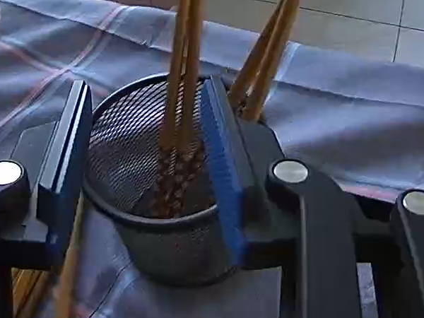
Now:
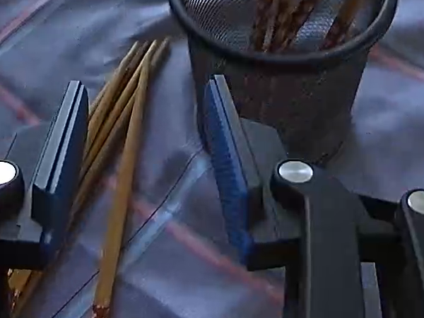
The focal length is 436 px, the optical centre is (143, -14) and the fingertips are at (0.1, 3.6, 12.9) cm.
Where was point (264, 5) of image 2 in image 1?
[165, 156]
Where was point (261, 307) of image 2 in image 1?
out of view
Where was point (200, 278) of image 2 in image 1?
out of view
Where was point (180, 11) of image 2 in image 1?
[90, 188]
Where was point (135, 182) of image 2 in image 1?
[74, 292]
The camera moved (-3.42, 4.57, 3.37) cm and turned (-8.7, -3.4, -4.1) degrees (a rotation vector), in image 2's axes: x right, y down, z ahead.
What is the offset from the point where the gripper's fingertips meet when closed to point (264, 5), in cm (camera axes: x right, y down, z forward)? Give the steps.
Same point in image 1: (165, 156)
Lens distortion: noticeable, but triangulation still works here
Corrected for the turn = (165, 156) rotated by (8.7, 3.4, 4.1) degrees = (180, 86)
Parallax in x = 180 - 264 = -84 px
Pixels from centre = 180 - 143 = 37 px
Depth = (focal length · move right - pixels from centre · move ahead) / parallax = (436 · (-3.42) - 37 · 3.37) / (-84) = (-1491.12 - 124.69) / (-84) = -1615.81 / (-84) = 19.2 cm
Right of the camera = (x - centre x) · depth / focal length = (264 - 143) · 19.2 / 436 = 5.3 cm
Down from the camera = (y - centre y) · depth / focal length = (5 - (-14)) · 19.2 / 436 = 0.8 cm
From the fingertips = (right, down, depth) - fingertips = (5.3, 0.8, 19.2) - (0.1, 3.6, 12.9) = (5.2, -2.8, 6.3) cm
Between the fingers? no
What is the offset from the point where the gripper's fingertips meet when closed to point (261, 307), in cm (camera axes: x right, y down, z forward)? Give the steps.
Same point in image 1: out of view, so can't triangulate
Estimated depth ≈ 14.1 cm
Right of the camera ≈ 4.9 cm
Down from the camera ≈ 13.4 cm
From the fingertips = (right, down, depth) - fingertips = (4.9, 13.4, 14.1) - (0.1, 3.6, 12.9) = (4.8, 9.8, 1.2) cm
Between the fingers? no
